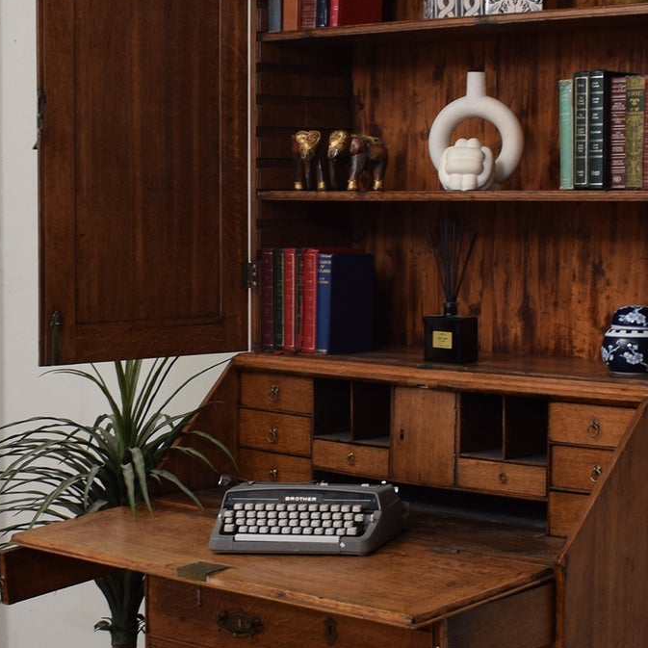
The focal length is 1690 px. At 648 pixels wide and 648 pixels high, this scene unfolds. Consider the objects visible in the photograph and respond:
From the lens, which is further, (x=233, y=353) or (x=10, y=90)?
(x=10, y=90)

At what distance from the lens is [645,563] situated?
2945 millimetres

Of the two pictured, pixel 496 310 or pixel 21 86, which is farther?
pixel 21 86

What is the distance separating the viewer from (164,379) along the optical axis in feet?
13.7

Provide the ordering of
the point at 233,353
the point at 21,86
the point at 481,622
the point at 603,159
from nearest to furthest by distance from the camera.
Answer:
the point at 481,622 → the point at 603,159 → the point at 233,353 → the point at 21,86

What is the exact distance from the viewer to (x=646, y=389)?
2910 mm

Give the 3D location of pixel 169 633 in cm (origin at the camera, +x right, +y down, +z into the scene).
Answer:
(-32, 63, 344)

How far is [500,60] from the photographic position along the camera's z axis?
140 inches

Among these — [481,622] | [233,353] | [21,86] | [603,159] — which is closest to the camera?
[481,622]

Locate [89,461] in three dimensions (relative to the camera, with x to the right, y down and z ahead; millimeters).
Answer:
(-493, 290, 3548)

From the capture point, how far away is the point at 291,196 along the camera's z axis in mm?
3599

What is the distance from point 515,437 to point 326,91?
0.99 metres

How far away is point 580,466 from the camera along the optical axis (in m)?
3.04

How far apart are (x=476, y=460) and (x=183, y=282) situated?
746 millimetres

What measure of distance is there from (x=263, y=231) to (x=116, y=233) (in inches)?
15.5

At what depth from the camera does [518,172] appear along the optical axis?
11.5 feet

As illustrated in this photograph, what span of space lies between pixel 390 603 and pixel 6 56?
8.66ft

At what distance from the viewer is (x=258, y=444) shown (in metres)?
3.60

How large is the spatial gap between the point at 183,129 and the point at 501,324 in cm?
78

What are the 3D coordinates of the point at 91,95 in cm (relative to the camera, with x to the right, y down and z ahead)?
(-45, -45, 333)

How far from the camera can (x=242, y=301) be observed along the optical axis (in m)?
3.63

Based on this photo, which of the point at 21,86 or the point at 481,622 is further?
the point at 21,86

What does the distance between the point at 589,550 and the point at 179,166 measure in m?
1.23
